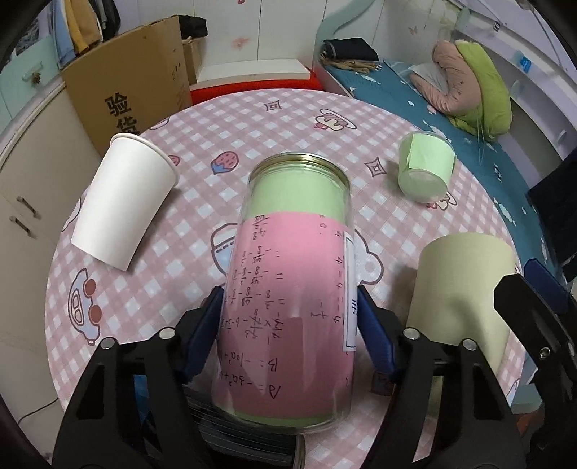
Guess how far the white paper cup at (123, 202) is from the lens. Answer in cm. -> Roughly 11.7 centimeters from the viewpoint.
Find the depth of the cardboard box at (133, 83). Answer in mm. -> That's 500 millimeters.
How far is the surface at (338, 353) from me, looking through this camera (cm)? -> The camera is 7.7 centimeters from the surface at (338, 353).
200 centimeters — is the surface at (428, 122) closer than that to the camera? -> yes
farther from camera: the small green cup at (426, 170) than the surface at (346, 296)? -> yes
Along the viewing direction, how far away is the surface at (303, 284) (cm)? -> It's roughly 8.5 centimeters from the lens.
